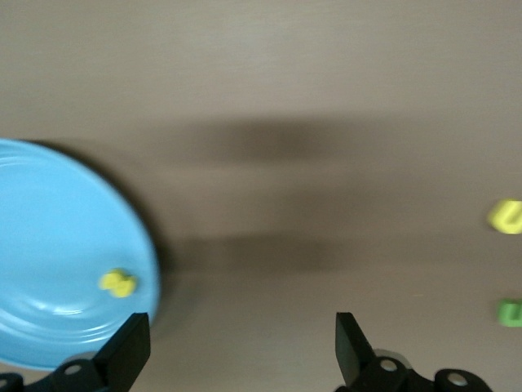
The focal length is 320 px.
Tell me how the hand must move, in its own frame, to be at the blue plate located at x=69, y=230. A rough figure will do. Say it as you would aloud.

one hundred thirty-nine millimetres left, thirty-one millimetres up and eighty-one millimetres forward

